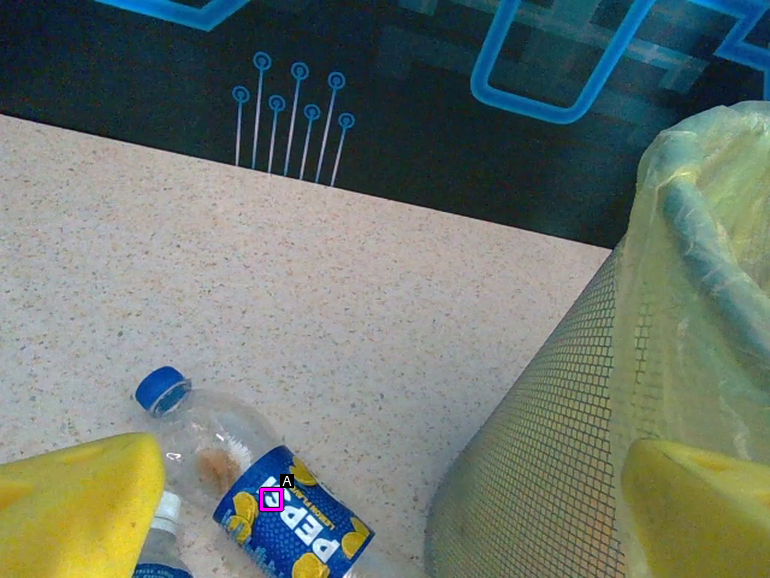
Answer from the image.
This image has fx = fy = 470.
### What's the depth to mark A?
25.8 centimetres

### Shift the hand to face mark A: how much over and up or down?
6.6 centimetres left; 14.8 centimetres down

